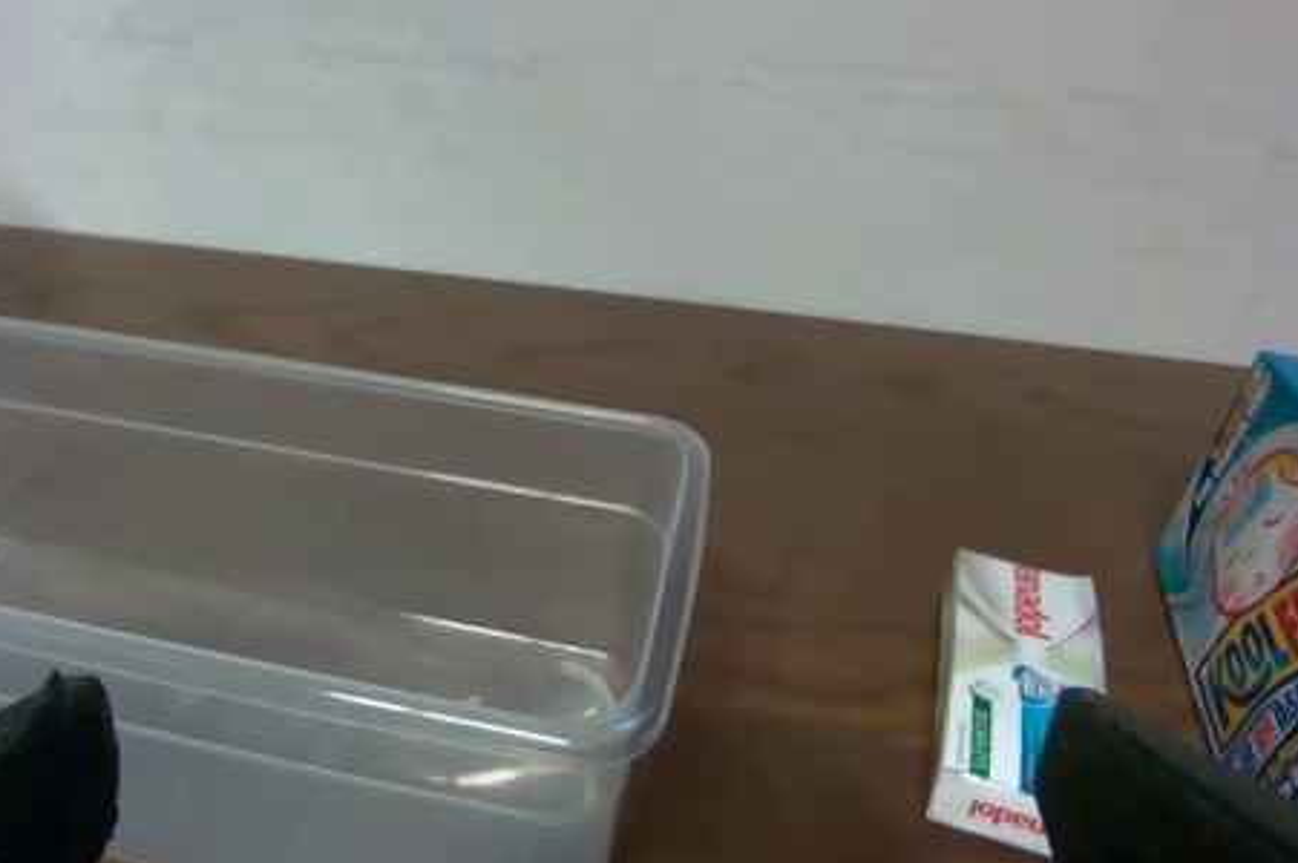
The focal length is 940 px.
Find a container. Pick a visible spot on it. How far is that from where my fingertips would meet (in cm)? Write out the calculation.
Where the fingertips would meet: pixel (573, 758), depth ≈ 9.5 cm
Container: pixel (358, 565), depth ≈ 34.8 cm
Ahead = object depth − fingertip depth = 34.8 − 9.5 = 25.3 cm
Right of the fingertips ≈ -8.1 cm
Down from the fingertips ≈ 2.1 cm
Straight-line distance = √(ahead² + right² + down²) = √(25.3² + (-8.1)² + 2.1²) = 26.6 cm
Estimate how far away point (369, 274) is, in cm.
63.7
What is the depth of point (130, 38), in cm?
60.3
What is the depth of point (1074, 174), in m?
0.540
